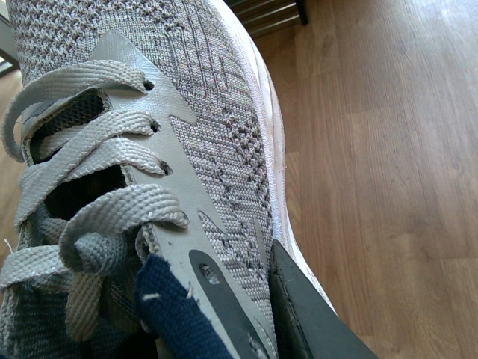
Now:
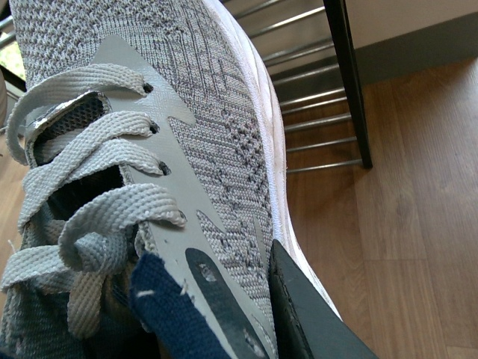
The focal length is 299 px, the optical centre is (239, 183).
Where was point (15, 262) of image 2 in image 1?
moved
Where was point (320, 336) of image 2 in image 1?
on the gripper
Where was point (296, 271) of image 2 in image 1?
on the gripper
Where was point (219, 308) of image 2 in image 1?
on the gripper
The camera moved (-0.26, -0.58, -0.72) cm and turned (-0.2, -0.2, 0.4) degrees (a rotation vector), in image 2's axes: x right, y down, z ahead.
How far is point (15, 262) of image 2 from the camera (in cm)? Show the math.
Same point in image 1: it moved, so can't triangulate
Depth ~ 7.2 cm
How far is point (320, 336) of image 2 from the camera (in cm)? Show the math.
Same point in image 1: it moves with the camera, so can't triangulate
Depth ~ 6.1 cm
